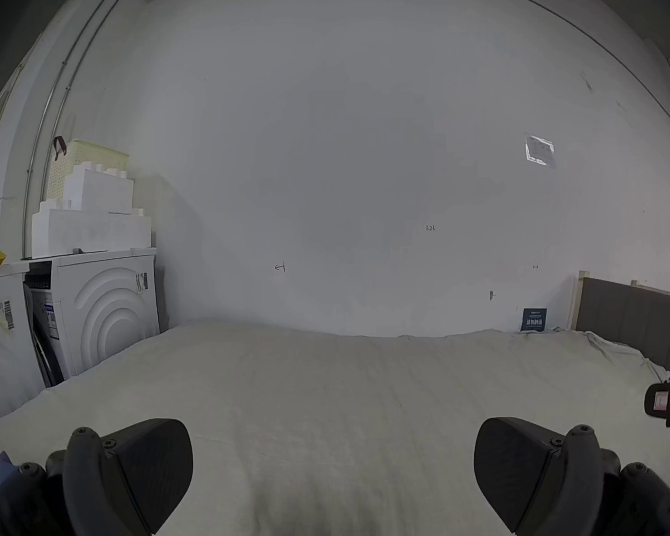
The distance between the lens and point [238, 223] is 108.5 centimetres.
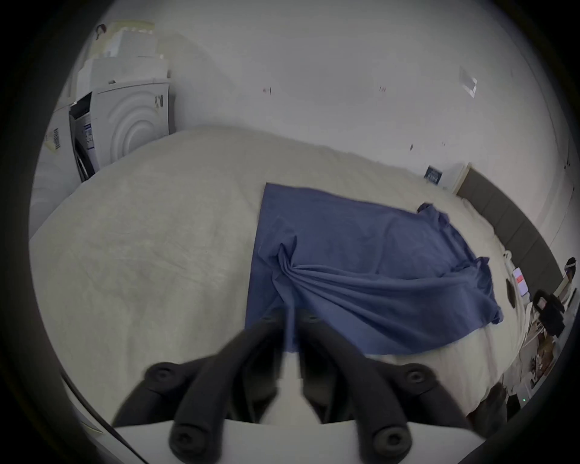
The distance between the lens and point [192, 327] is 14.1 centimetres.
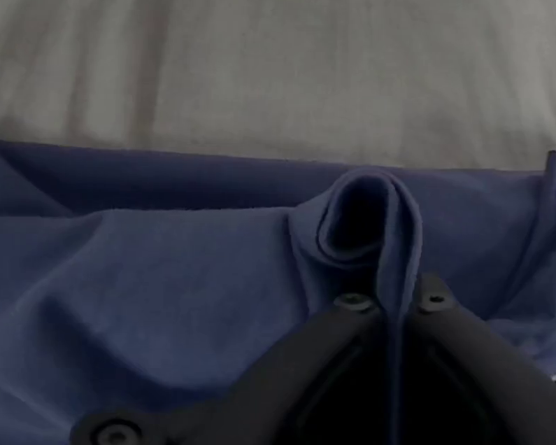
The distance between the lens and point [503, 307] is 17.0 centimetres.
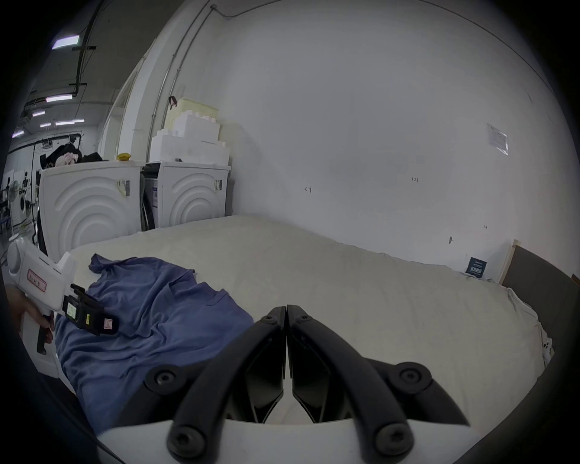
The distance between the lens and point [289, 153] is 107.8 centimetres.
